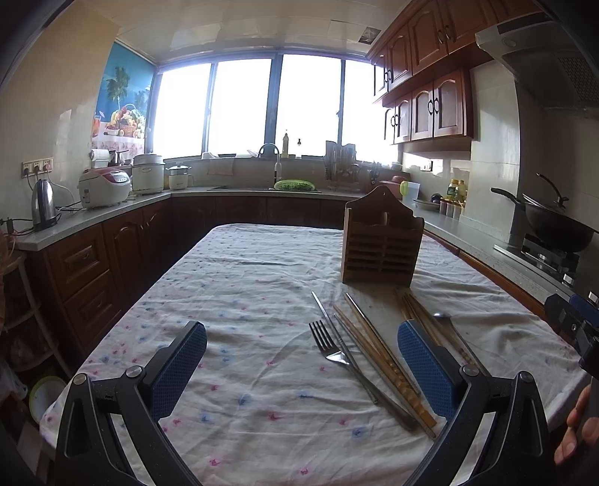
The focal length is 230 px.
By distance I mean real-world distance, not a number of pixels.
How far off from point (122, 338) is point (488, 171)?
1.30 metres

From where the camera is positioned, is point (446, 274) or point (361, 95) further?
point (361, 95)

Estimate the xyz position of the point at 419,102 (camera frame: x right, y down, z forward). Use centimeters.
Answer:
(80.1, -105.8, 118.0)

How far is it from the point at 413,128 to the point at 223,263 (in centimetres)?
157.2

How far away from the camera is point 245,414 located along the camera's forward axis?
167mm

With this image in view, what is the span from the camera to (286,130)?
5.954ft

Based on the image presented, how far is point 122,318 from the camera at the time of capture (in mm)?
254

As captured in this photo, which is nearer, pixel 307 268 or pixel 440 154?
pixel 307 268

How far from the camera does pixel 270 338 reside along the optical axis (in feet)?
0.88

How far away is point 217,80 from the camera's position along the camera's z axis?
1.70 meters

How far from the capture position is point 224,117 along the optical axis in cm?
186.2

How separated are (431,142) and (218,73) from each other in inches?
81.63

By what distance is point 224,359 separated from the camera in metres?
0.23

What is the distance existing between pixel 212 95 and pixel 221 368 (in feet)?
8.01

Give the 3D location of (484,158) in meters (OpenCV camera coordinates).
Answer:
(0.851, -0.458, 0.762)

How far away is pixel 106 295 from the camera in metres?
0.78

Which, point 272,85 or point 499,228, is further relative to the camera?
point 272,85
